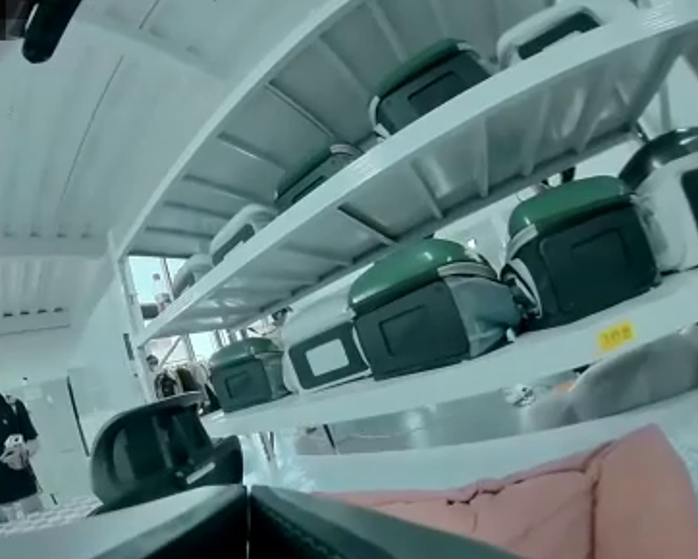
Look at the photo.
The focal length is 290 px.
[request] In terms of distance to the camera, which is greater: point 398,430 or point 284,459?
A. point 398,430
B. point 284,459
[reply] A. point 398,430
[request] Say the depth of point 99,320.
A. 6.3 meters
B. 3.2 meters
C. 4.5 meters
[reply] B. 3.2 meters
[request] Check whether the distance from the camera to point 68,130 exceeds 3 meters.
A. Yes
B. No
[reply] B. No
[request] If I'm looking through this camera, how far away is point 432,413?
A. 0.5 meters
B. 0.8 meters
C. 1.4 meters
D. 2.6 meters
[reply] D. 2.6 meters
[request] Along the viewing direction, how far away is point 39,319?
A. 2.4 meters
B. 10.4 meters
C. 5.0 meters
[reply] A. 2.4 meters
